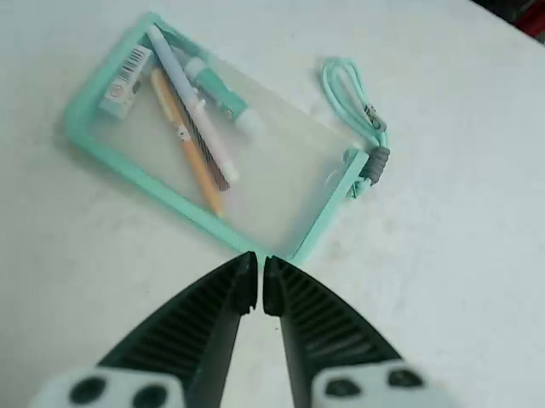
I want to know how far the spot at pixel (x=31, y=35) is from the camera. In cm, please. A rough figure will do. Digits only.
Answer:
31
I want to know how far the spot at pixel (x=88, y=276) is from the camera. In cm, please. A rough figure will do. Digits only.
Answer:
28
I want to know how far the spot at pixel (x=327, y=129) is from the camera. In cm, please. A rough figure will do. Digits only.
Answer:
34
I want to know how far the spot at pixel (x=293, y=81) is from the camera. In cm, please. A rough figure will do. Digits only.
Answer:
34
I want to know how far the spot at pixel (x=334, y=353) is from the camera. In cm, please. A rough figure will do. Digits only.
Answer:
8
I want to know how far the spot at pixel (x=220, y=189) is from the camera. In cm, please. A rough figure will do. Digits only.
Answer:
31
Tell me how far into the scene the spot at pixel (x=319, y=293) sits, measured from the camera. In cm, please. A rough figure will do. Digits only.
Answer:
11
